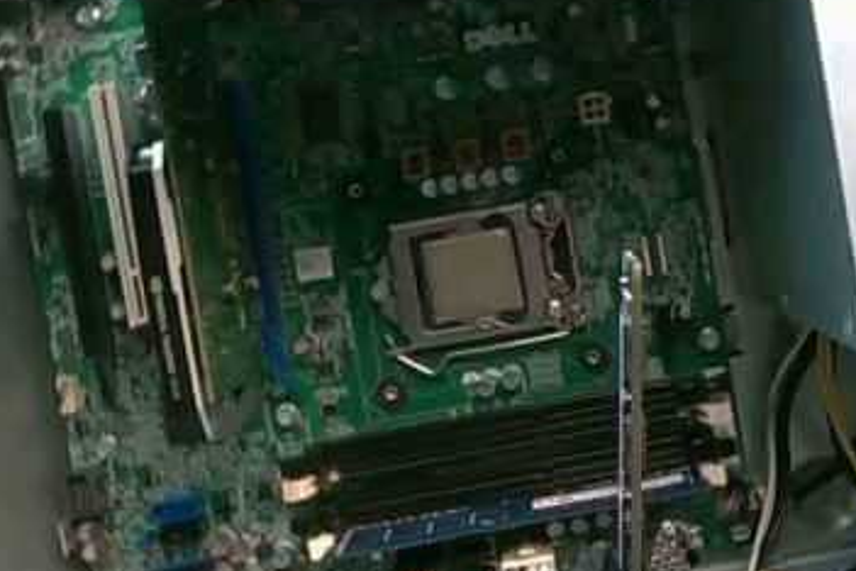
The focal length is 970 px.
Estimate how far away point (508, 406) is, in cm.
35.5
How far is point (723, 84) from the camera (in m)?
0.332
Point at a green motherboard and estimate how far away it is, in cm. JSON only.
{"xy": [403, 191], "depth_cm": 35.3}
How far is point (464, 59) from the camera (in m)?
0.354
